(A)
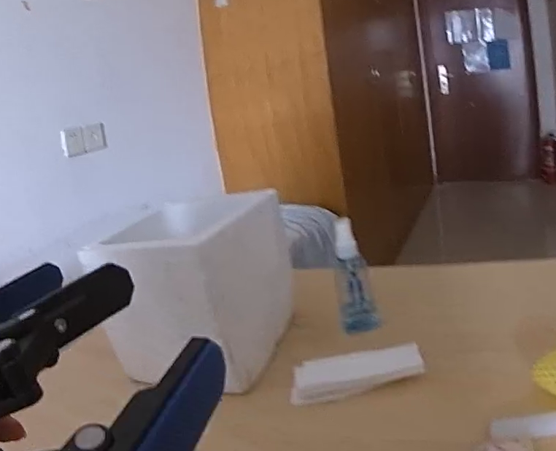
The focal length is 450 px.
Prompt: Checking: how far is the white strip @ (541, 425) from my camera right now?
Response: I'd say 27 centimeters.

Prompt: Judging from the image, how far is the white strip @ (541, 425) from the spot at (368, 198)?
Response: Roughly 189 centimeters in a straight line.

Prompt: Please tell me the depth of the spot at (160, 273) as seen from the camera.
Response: 40 centimeters from the camera.

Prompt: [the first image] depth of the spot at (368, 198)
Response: Approximately 211 centimeters.

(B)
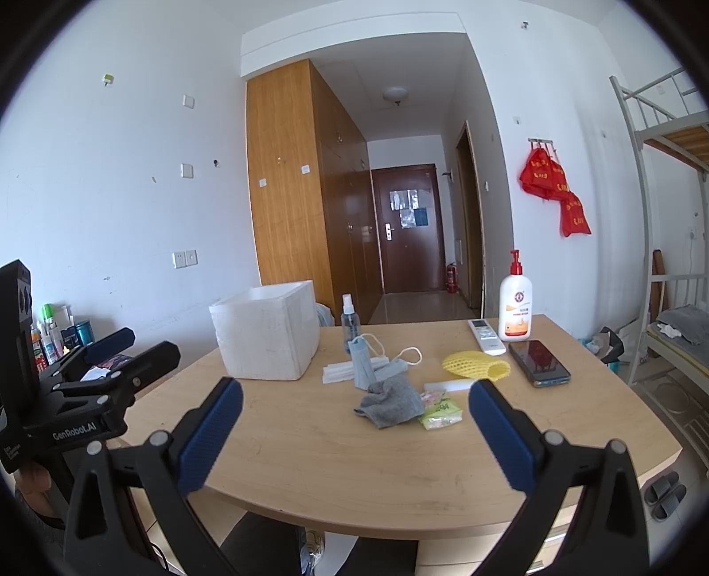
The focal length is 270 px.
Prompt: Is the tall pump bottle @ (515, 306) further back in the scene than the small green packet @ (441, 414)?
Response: yes

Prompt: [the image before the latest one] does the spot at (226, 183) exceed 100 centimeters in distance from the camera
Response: yes

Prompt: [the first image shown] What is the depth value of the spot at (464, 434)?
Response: Maybe 30 centimeters.

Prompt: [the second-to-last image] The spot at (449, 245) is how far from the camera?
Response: About 257 centimeters.

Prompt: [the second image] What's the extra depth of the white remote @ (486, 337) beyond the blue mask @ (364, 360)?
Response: That's about 10 centimeters.

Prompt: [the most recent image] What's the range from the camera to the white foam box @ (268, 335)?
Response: The depth is 47 centimeters.

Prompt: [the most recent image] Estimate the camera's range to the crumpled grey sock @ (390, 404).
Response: It's roughly 35 centimeters from the lens.

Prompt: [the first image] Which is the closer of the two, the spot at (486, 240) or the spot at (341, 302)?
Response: The spot at (341, 302) is nearer.

